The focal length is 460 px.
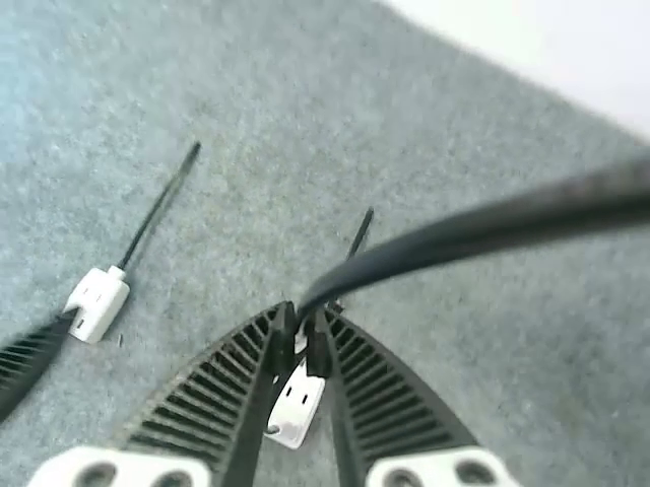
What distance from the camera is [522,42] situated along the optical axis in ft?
1.299

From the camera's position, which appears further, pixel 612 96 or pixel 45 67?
pixel 45 67

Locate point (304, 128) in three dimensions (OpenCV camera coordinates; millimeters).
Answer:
(-27, -102, 404)

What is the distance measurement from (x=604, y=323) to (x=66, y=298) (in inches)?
15.89

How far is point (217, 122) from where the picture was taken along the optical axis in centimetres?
40.9

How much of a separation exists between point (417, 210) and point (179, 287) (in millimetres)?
198

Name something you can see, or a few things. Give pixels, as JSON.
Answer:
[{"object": "thick black cable", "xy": [488, 229]}]

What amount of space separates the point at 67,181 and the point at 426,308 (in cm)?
31.8

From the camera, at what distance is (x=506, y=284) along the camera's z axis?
1.136 feet

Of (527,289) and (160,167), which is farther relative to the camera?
(160,167)

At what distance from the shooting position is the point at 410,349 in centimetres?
33.2

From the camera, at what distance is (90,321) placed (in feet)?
1.077

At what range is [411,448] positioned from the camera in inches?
3.22

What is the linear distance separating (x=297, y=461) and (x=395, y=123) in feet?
0.919

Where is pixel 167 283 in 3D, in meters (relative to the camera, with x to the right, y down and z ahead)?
(-0.131, 0.031, 0.357)

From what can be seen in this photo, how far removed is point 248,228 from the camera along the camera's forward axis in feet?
1.219

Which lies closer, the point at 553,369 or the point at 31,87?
the point at 553,369

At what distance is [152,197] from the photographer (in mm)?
385
